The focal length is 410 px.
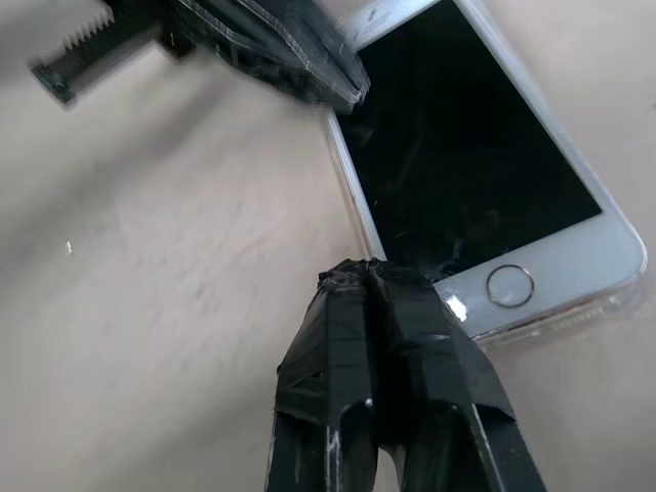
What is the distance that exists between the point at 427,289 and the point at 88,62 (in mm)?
120

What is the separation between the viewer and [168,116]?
0.15 meters

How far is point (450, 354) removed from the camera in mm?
64

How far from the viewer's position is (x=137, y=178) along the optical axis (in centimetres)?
14.5

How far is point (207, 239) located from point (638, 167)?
0.11 metres

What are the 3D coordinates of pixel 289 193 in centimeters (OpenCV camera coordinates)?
(-1.0, -1.5, 12.1)

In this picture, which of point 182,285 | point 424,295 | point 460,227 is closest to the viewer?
point 424,295

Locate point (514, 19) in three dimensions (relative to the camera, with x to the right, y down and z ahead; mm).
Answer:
(55, -65, 115)

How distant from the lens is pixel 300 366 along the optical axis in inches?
2.48

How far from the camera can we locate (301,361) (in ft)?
0.21

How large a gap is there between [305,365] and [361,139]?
0.241ft

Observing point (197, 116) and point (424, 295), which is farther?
point (197, 116)

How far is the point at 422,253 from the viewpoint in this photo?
0.10 metres

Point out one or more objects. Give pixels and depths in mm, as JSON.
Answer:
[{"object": "home button", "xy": [509, 286], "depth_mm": 91}]

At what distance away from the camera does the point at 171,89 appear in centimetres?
15.2

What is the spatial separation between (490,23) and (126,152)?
0.13 m

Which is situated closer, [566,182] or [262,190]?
[566,182]

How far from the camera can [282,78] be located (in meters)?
0.11
